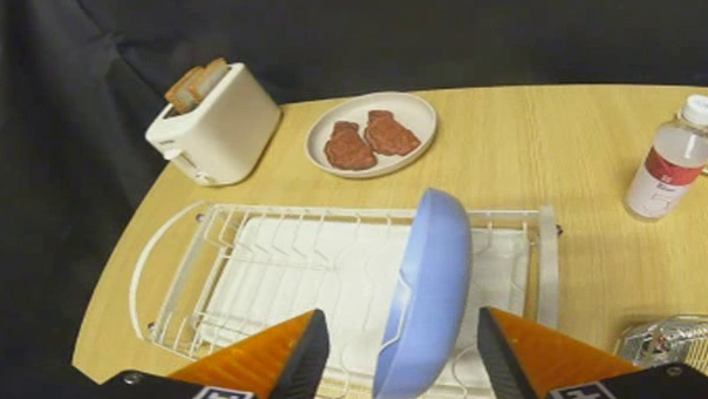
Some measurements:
Identify the white toaster and give its position relative to the camera as x, y, z in millimetres, using the axes x right, y down, z forward. (-253, -95, 471)
